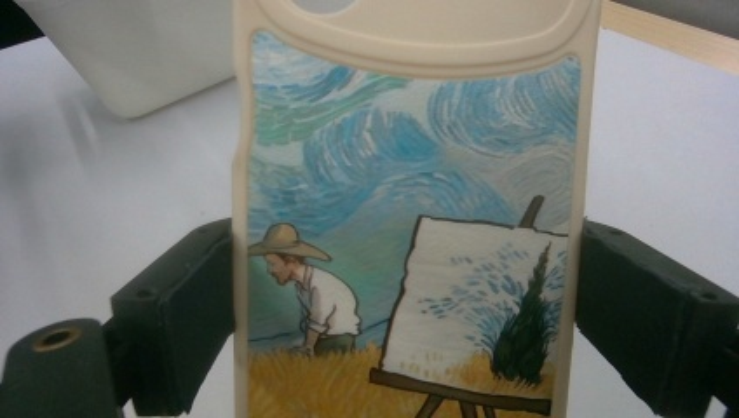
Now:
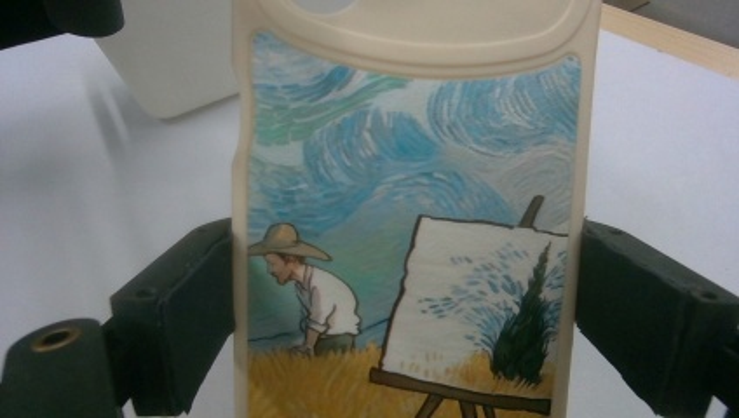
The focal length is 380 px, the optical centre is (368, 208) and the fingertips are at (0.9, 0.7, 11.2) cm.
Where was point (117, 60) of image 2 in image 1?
[80, 61]
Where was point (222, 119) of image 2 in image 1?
[189, 116]
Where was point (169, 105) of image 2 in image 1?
[136, 104]
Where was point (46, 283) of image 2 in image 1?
[25, 284]
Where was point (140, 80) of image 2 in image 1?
[104, 80]
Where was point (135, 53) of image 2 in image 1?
[98, 51]
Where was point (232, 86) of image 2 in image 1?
[201, 83]
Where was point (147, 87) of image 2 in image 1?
[111, 87]
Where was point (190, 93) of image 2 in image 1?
[155, 91]
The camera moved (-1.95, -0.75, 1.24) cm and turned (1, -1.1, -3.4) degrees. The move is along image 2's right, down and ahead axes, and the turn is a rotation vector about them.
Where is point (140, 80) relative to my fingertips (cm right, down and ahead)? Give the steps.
In image 1: (104, 80)
Lens distortion: small
Without the rotation = (104, 80) rotated by (-1, 1.1, 3.4) degrees = (124, 74)
Shift in x = 124 − 140 = -16 px
Pixels from centre = 124 − 368 = -244 px
Depth = (focal length × move right − pixels from centre × move ahead) ÷ shift = (380 × (-1.95) − (-244) × 1.24) ÷ (-16) = (-741 − (-302.56)) ÷ (-16) = -438.44 ÷ (-16) = 27.4 cm
Right of the camera ≈ -16.6 cm
Down from the camera ≈ -9.3 cm
From the fingertips = (right, down, depth) − fingertips = (-16.6, -9.3, 27.4) − (0.9, 0.7, 11.2) = (-17.5, -10.0, 16.2) cm
Is that point where the fingertips would close? no
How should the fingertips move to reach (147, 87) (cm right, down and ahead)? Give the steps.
In image 1: (111, 87)
Lens distortion: small
Without the rotation = (111, 87) rotated by (-1, 1.1, 3.4) degrees = (130, 81)
Shift in x = 130 − 147 = -17 px
Pixels from centre = 130 − 368 = -238 px
Depth = (focal length × move right − pixels from centre × move ahead) ÷ shift = (380 × (-1.95) − (-238) × 1.24) ÷ (-17) = (-741 − (-295.12)) ÷ (-17) = -445.88 ÷ (-17) = 26.2 cm
Right of the camera ≈ -15.4 cm
Down from the camera ≈ -8.4 cm
From the fingertips = (right, down, depth) − fingertips = (-15.4, -8.4, 26.2) − (0.9, 0.7, 11.2) = (-16.3, -9.1, 15.0) cm
Is that point where the fingertips would close? no
